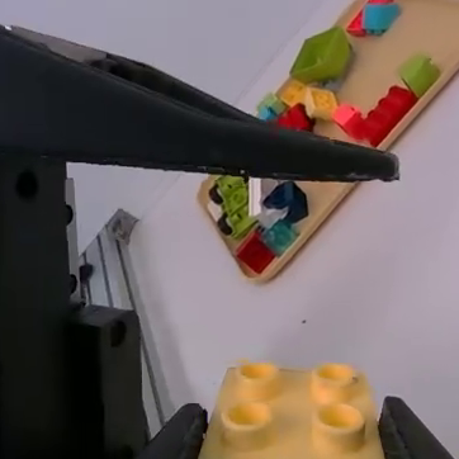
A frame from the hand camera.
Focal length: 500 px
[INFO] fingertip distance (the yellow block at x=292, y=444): 0.9 centimetres.
